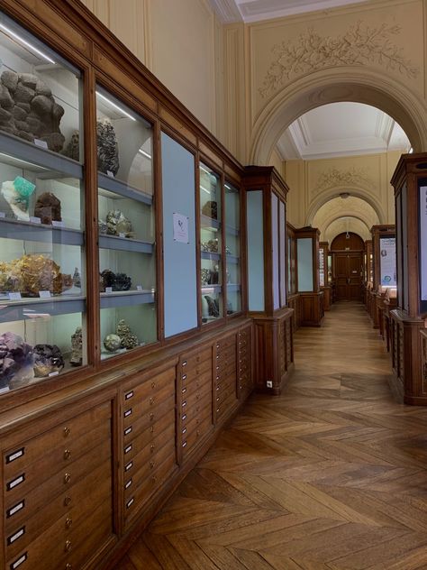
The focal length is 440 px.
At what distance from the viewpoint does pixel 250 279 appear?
583cm

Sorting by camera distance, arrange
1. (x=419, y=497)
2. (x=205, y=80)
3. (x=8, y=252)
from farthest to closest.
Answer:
(x=205, y=80)
(x=419, y=497)
(x=8, y=252)

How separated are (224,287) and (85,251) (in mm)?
2732

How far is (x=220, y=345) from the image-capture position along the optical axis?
4238 millimetres

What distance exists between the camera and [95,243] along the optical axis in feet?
7.65

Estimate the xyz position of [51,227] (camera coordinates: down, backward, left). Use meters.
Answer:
(-0.28, -2.11, 0.78)

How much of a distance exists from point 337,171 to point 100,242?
35.1 ft

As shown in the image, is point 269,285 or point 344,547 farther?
point 269,285

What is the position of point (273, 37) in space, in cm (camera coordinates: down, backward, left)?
(-335, -590, -81)

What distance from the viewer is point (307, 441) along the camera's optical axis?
4.08 metres

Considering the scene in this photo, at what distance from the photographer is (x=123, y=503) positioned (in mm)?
2387

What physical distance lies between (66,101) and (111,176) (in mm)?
516

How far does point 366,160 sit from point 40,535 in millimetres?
11986

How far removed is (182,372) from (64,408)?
1.43m

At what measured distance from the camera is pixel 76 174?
7.40 feet

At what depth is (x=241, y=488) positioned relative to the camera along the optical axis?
3.19 metres

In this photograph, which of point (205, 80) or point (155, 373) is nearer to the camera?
point (155, 373)

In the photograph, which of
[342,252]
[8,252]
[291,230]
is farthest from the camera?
[342,252]

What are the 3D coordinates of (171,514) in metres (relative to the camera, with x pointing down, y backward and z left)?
(1.50, -2.85, 0.27)

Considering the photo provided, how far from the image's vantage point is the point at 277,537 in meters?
2.59

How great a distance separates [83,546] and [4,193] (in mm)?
1636

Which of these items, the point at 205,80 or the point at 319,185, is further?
the point at 319,185

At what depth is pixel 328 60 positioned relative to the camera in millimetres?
5684
